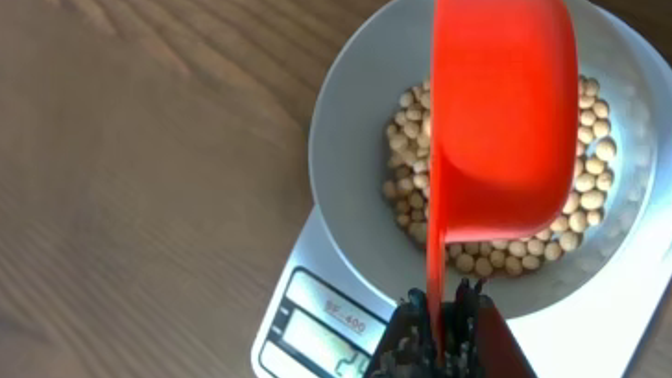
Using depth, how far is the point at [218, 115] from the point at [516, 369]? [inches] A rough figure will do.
About 12in, straight-line.

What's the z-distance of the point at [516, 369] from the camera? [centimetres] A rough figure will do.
Maybe 7cm.

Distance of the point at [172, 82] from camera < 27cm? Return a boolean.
False

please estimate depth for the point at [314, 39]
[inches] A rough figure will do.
13in, roughly.

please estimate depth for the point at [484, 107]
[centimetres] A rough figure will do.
I'd say 9cm.

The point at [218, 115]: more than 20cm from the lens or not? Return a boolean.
True

